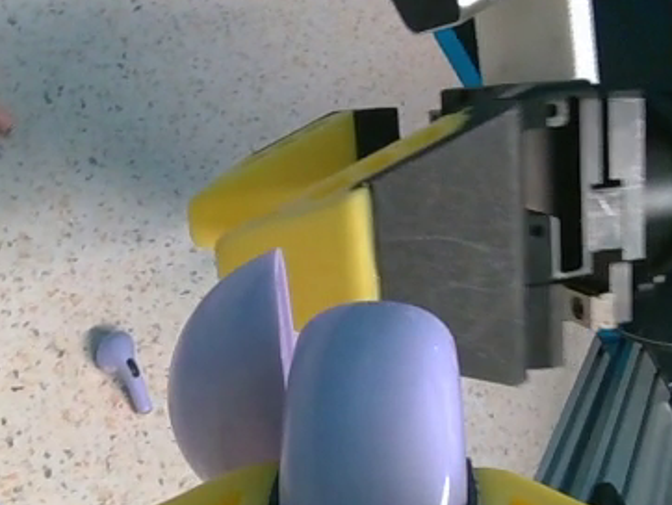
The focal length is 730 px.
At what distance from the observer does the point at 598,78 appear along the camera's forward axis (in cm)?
62.6

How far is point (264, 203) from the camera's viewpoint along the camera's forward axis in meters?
0.228

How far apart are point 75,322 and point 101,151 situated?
0.265ft

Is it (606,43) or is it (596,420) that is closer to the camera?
(596,420)

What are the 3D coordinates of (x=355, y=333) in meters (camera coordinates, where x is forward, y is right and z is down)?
(0.078, 0.002, 0.009)

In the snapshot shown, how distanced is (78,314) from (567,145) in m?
0.198

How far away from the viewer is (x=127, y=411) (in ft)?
0.912

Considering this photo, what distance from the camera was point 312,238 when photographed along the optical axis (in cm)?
14.2

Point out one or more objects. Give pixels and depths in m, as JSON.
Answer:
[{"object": "purple charging case", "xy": [372, 435], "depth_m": 0.071}, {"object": "purple earbuds", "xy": [121, 364], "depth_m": 0.272}]

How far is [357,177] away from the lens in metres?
0.151

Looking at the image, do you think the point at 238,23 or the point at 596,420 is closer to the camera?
the point at 238,23

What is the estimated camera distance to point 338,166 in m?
0.231

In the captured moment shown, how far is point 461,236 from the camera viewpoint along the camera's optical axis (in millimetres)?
144

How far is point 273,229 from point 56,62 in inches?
8.60

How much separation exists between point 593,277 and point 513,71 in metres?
0.065

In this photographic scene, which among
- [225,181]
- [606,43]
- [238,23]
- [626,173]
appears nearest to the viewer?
[626,173]

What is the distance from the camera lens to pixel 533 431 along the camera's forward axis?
0.482m

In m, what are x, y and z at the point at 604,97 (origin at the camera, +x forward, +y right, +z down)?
(0.160, 0.061, -0.035)
